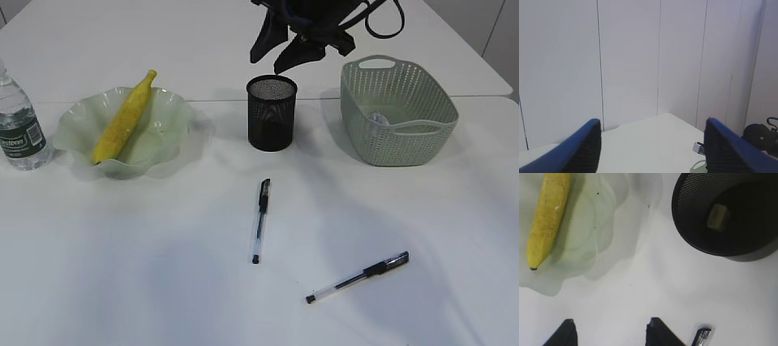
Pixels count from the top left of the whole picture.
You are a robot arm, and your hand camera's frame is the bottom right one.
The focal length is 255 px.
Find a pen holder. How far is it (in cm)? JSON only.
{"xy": [728, 208], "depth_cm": 26.4}
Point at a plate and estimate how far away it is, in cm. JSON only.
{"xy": [595, 234], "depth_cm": 36.4}
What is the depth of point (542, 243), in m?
0.37
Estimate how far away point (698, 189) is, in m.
0.22
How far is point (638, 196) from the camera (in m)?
0.33
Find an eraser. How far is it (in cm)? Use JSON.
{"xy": [717, 215], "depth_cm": 24.5}
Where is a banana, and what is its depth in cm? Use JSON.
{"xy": [549, 208], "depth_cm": 36.8}
